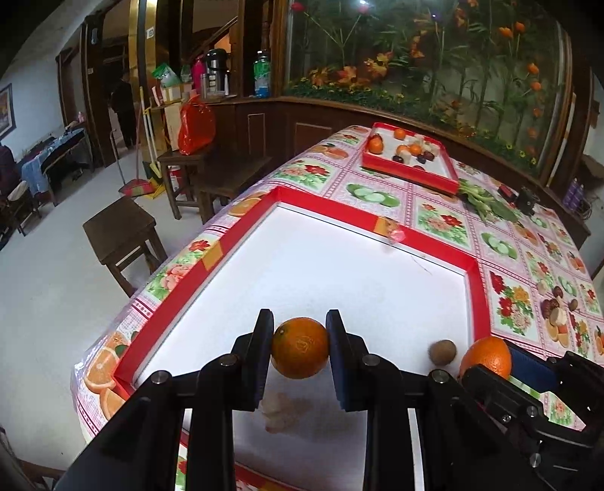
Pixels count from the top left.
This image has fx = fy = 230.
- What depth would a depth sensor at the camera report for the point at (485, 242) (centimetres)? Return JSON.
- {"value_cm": 24.7}
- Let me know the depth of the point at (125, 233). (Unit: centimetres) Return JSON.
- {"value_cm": 56.2}
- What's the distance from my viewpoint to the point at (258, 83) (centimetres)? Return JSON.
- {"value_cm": 94.8}
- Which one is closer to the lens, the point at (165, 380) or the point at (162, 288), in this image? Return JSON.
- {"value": "point at (165, 380)"}
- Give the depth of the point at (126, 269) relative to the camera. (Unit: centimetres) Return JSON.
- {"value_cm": 95.8}
